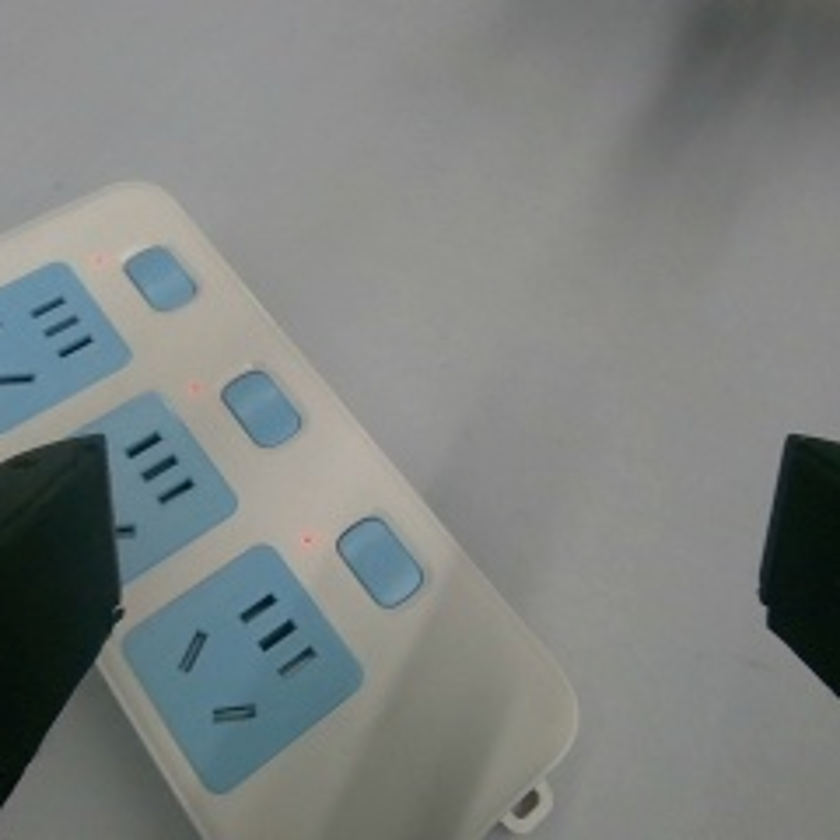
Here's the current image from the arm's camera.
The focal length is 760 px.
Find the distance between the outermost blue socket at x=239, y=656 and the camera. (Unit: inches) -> 5.6 in.
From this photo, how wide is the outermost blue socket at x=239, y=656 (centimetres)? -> 3.4 cm.
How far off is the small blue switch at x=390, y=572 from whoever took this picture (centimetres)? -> 15.2 cm.
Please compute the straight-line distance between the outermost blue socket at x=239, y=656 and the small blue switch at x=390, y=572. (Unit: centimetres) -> 3.3 cm.
